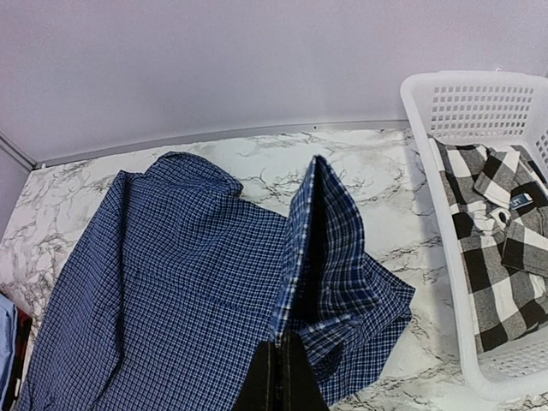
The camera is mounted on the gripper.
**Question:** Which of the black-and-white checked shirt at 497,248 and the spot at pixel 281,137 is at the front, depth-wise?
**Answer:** black-and-white checked shirt at 497,248

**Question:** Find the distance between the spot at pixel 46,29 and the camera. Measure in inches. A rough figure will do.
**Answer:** 12

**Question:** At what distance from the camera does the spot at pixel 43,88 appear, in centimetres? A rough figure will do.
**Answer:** 43

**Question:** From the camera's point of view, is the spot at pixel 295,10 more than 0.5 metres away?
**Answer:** No.

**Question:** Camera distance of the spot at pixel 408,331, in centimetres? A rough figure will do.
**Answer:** 27

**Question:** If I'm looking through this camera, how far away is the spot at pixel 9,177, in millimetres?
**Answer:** 622

